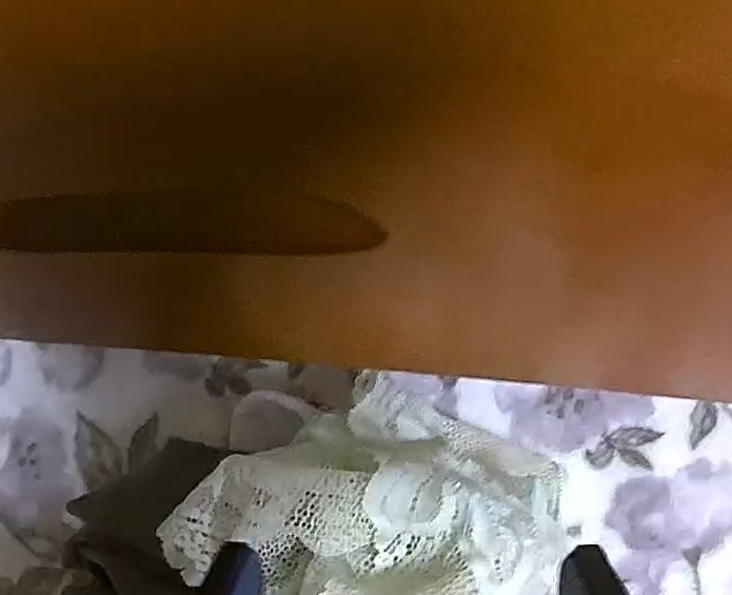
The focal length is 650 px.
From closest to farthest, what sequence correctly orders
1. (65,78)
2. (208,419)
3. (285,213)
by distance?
(65,78) < (285,213) < (208,419)

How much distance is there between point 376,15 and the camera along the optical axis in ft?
0.234

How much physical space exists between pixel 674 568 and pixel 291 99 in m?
0.257

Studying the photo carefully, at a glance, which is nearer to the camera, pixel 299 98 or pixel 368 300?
pixel 299 98

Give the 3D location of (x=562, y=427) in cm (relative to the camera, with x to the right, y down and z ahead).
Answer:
(8.9, 5.8, 27.8)

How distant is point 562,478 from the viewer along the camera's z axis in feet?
0.865

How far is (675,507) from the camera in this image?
0.832ft

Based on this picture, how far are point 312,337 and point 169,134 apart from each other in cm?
7.7

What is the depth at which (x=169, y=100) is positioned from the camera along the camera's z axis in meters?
0.090

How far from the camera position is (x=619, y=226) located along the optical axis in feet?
0.327

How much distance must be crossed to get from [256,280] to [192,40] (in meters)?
0.068

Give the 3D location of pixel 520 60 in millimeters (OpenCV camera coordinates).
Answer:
(18, -30, 74)

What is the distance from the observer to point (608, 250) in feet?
0.348

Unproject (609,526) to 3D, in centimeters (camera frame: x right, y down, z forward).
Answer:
(10.7, 9.9, 25.5)

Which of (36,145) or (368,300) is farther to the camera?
(368,300)

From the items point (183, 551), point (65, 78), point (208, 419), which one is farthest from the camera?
point (208, 419)

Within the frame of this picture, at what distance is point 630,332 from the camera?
131 mm

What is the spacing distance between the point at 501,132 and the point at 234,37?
38 millimetres

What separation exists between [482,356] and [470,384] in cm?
13.9

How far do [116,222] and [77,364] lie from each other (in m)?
0.236

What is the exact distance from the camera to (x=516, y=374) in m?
0.164

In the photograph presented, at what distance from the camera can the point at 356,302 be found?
142 mm

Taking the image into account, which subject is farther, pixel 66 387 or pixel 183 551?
pixel 66 387
